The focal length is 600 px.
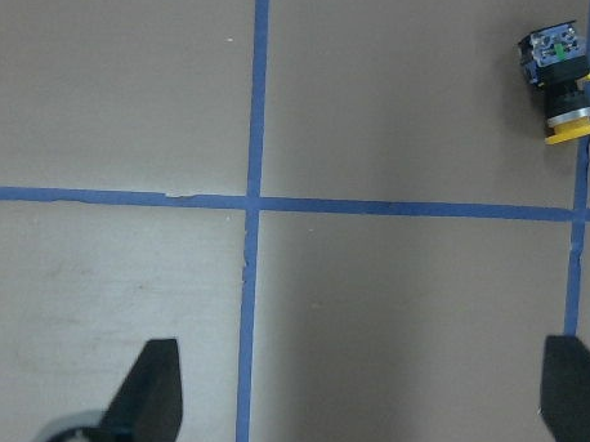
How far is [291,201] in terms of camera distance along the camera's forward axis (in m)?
0.439

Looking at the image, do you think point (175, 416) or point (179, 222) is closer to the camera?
point (175, 416)

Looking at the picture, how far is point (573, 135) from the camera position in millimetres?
402

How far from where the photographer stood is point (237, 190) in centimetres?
43.9

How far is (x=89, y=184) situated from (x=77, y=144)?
3.0 centimetres

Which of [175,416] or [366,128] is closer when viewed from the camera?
[175,416]

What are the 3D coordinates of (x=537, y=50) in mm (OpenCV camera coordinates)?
(164, -115, 400)

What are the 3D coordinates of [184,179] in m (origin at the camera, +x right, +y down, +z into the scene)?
(-0.080, -0.030, 0.439)

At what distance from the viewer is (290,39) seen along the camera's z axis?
428mm

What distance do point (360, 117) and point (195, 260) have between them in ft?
0.522

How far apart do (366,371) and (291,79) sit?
8.74 inches

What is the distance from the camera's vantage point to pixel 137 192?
441 mm

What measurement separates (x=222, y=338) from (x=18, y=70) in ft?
0.794

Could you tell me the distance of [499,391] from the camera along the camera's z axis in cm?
44.9

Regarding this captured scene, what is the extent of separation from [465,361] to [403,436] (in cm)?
7.3

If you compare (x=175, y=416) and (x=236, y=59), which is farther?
(x=236, y=59)

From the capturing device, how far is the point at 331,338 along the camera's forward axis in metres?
0.448

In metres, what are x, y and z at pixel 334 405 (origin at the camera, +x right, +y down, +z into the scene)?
(0.029, 0.138, 0.453)

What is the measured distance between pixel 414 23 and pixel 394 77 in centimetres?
4.1

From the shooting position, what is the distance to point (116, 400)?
0.118 m

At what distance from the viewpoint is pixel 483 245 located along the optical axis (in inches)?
17.31
